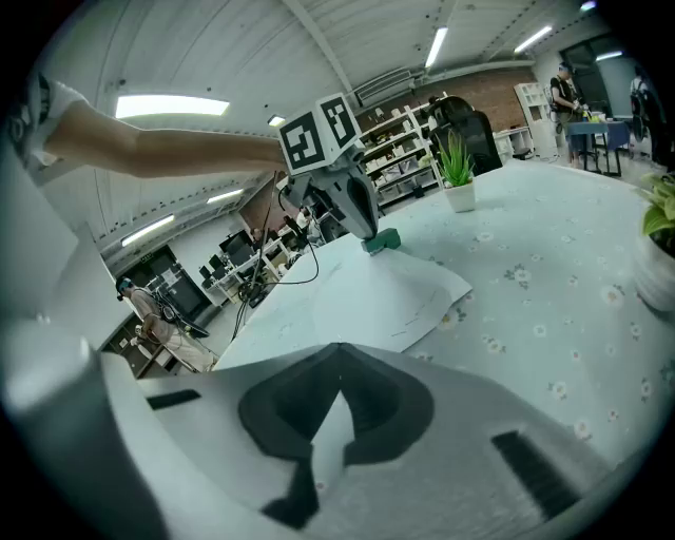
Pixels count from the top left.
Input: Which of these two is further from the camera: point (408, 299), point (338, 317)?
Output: Point (338, 317)
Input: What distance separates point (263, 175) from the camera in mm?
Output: 4530mm
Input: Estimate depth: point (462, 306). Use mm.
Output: 110mm
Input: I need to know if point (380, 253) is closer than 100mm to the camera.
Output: No
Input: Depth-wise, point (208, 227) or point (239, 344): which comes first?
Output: Point (239, 344)
